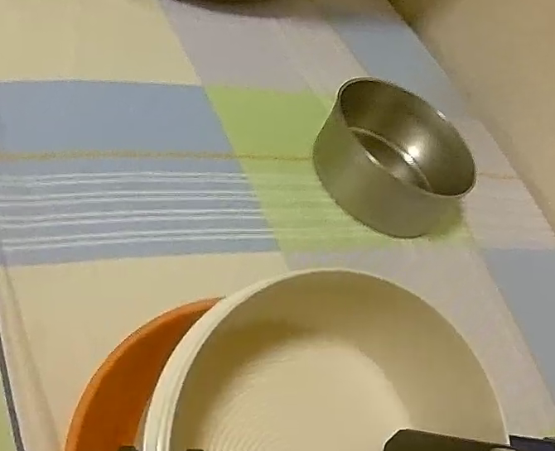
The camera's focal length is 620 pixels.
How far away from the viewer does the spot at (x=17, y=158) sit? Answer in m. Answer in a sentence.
The spot at (x=17, y=158) has a depth from the camera of 0.336 metres.
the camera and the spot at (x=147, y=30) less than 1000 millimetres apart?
Yep.
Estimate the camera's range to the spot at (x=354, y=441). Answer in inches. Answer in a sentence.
The spot at (x=354, y=441) sits 7.8 inches from the camera.
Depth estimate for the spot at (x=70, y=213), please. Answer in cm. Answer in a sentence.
In camera coordinates, the spot at (x=70, y=213) has a depth of 32.7 centimetres.
